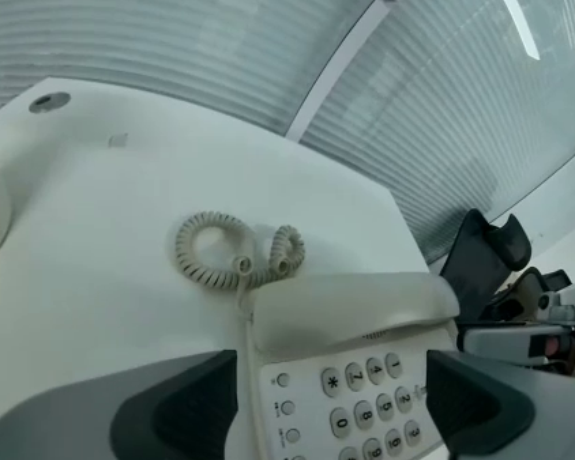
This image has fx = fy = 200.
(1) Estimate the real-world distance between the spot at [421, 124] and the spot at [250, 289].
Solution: 521 mm
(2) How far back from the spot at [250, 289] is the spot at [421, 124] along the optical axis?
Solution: 231 mm
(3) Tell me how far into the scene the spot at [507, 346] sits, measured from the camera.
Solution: 88 mm
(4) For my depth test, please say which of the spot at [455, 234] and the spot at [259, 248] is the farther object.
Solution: The spot at [455, 234]
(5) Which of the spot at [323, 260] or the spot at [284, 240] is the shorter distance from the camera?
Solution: The spot at [284, 240]
